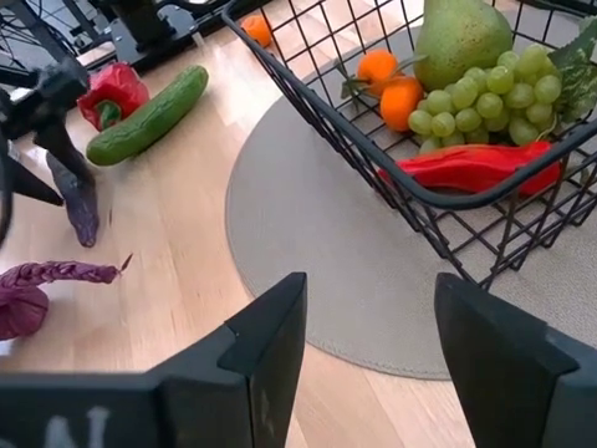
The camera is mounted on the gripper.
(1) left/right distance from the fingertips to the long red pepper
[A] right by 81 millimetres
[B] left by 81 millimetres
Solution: A
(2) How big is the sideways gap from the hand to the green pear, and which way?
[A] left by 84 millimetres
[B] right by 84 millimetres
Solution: B
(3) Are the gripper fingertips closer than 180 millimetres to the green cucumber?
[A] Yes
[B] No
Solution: B
